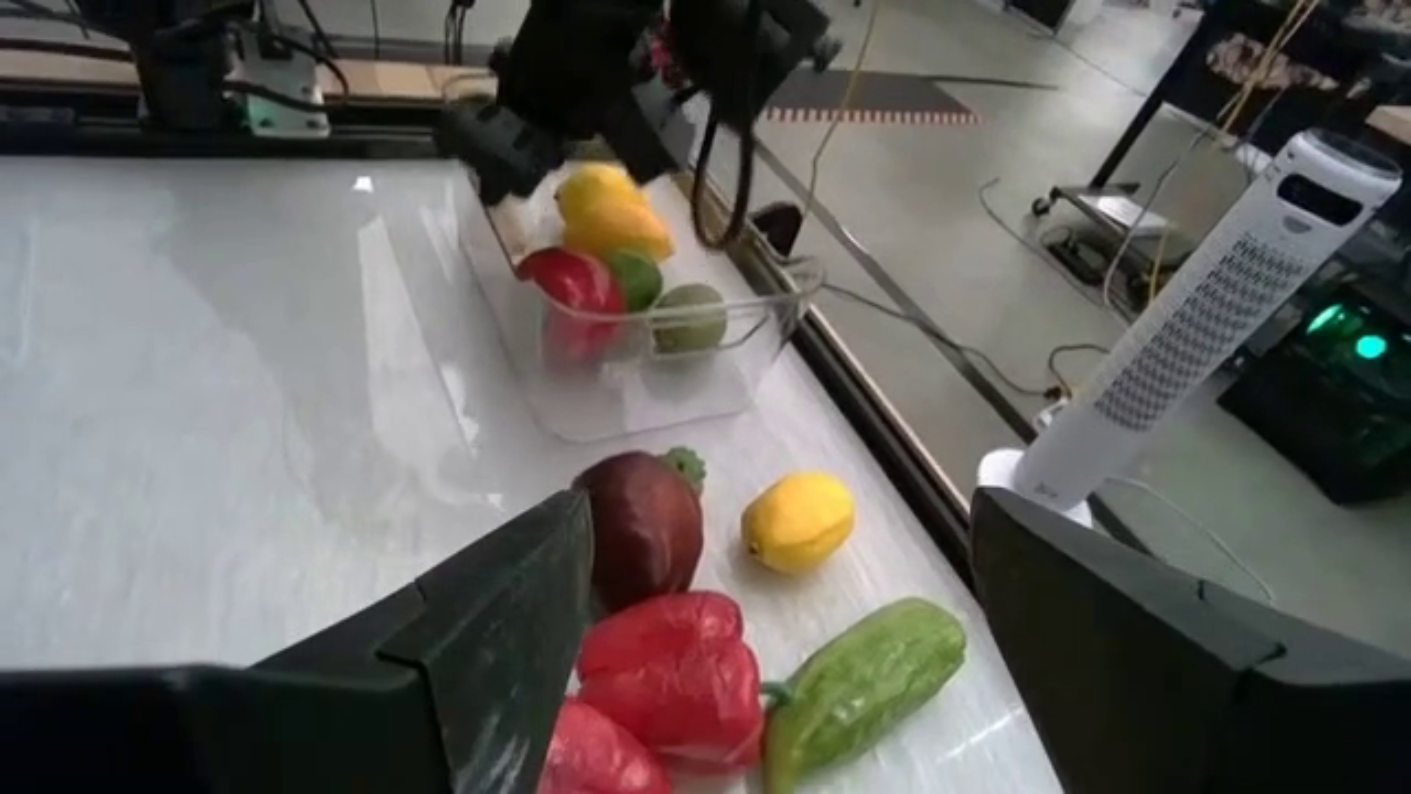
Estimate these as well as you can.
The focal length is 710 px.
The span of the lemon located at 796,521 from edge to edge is 6.4 centimetres.
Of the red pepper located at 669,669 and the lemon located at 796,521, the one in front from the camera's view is the red pepper.
